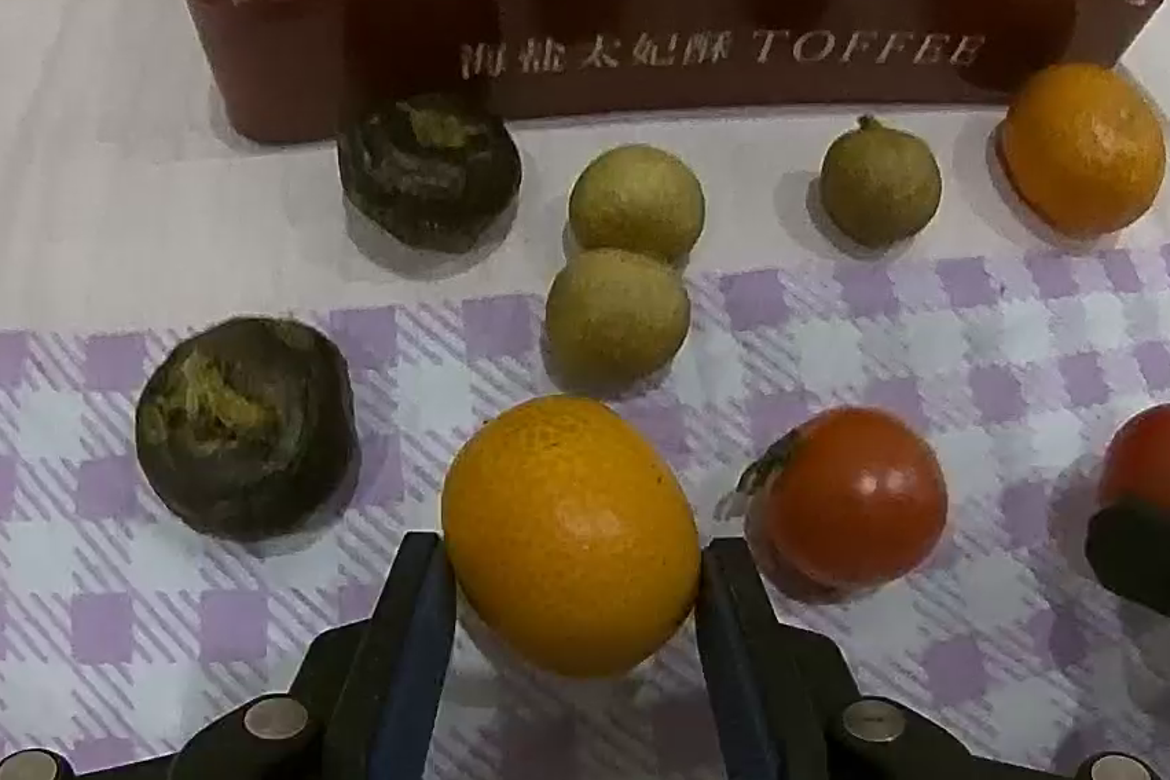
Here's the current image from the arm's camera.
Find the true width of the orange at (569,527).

about 39 mm

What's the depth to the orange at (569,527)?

about 106 mm

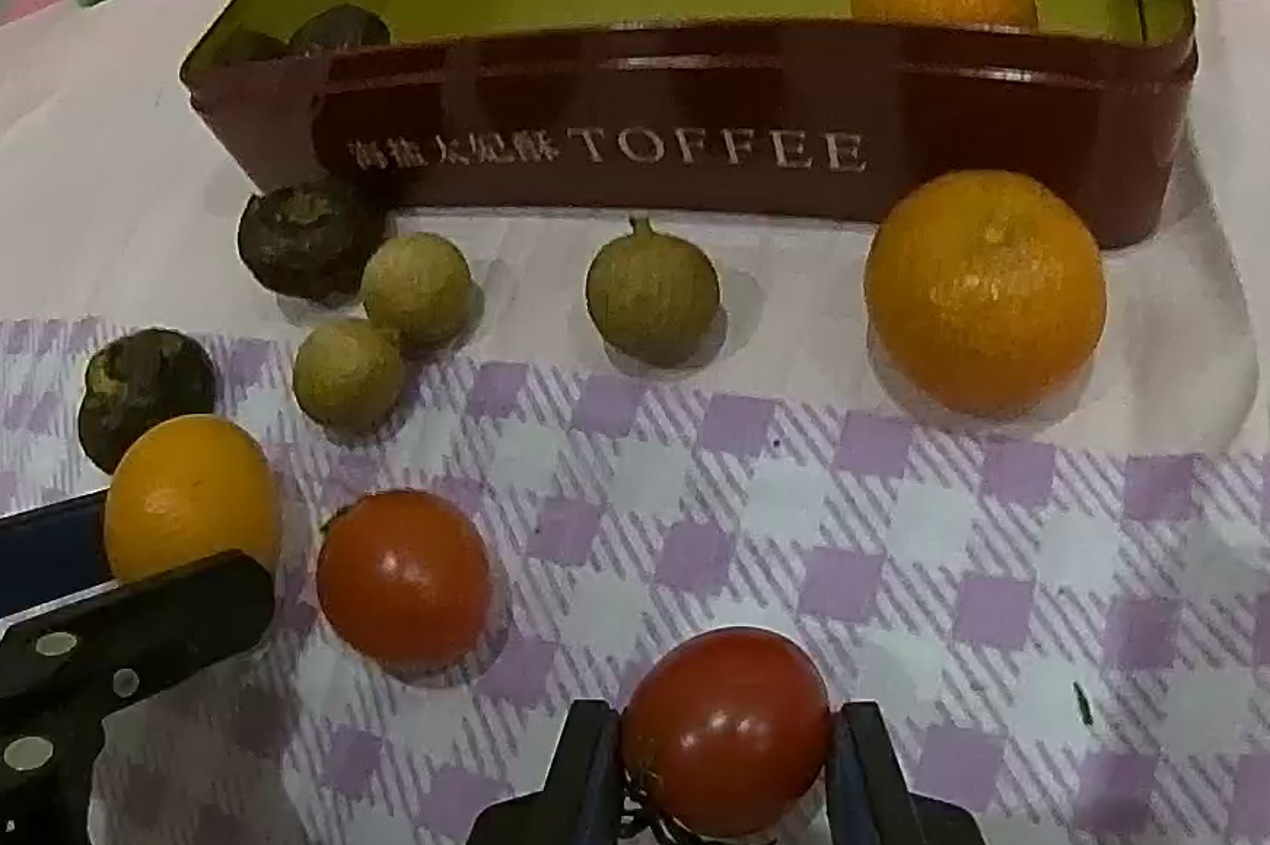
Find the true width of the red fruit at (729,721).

about 26 mm

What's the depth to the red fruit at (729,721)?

about 108 mm

